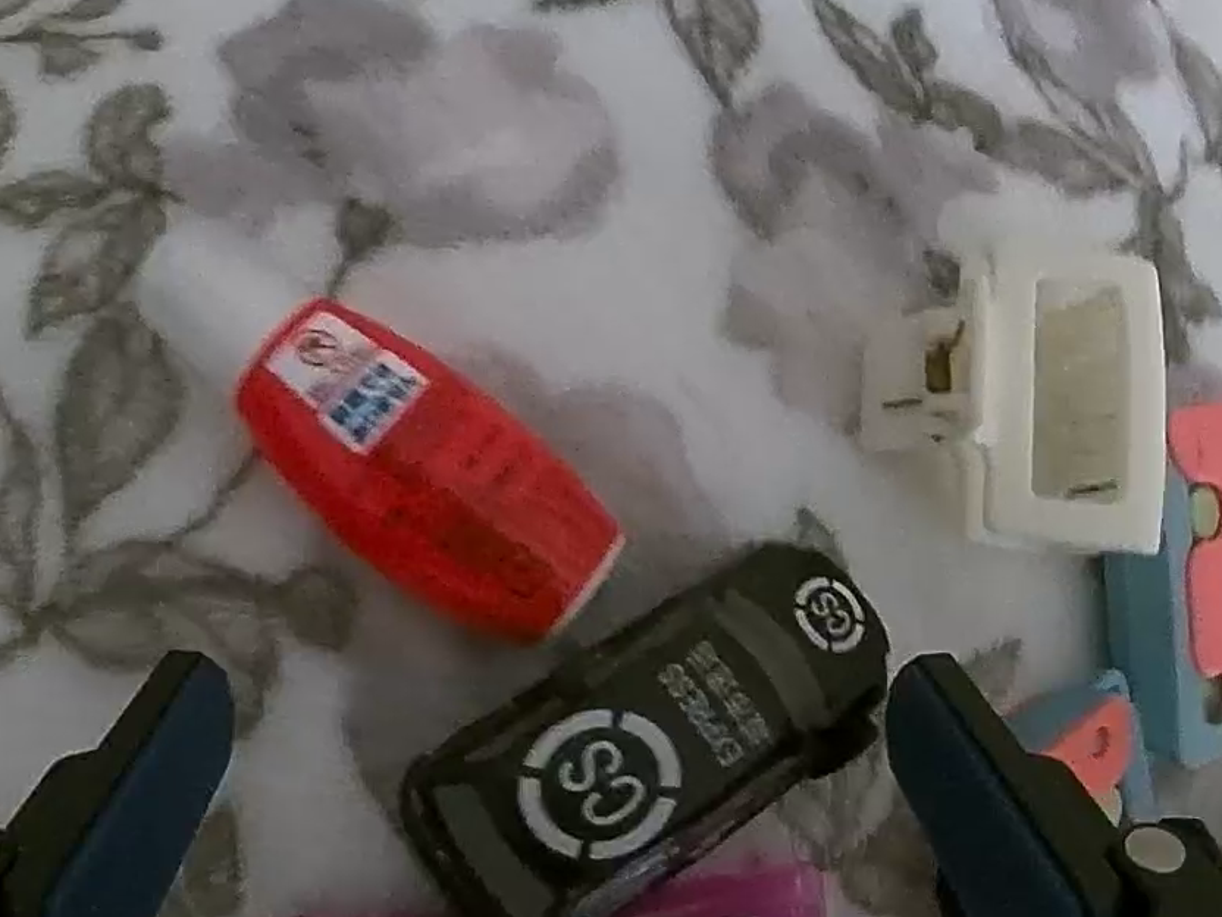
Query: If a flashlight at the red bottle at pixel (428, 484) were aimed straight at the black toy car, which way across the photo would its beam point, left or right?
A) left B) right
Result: B
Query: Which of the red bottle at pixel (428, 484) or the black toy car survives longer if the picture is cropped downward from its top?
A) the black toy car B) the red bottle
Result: A
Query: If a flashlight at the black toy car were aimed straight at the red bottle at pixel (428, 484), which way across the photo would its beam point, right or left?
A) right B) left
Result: B
